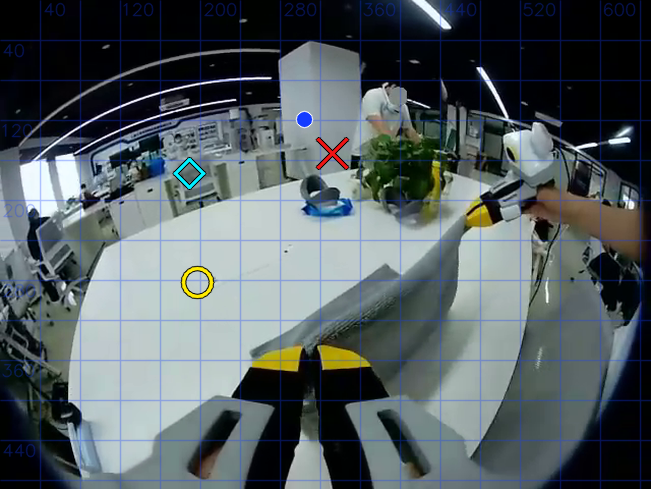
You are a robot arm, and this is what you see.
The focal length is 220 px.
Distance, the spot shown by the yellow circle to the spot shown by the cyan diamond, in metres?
The distance from the spot shown by the yellow circle to the spot shown by the cyan diamond is 2.29 m.
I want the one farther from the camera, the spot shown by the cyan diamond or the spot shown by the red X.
Depth comparison of the spot shown by the cyan diamond and the spot shown by the red X: the farther is the spot shown by the red X.
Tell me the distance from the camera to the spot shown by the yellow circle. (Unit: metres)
The spot shown by the yellow circle sits 0.46 m from the camera.
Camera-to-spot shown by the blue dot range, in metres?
The spot shown by the blue dot has a depth from the camera of 3.03 m.
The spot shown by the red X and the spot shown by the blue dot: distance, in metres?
In the real scene, the spot shown by the red X and the spot shown by the blue dot are separated by 0.75 m, point to point.
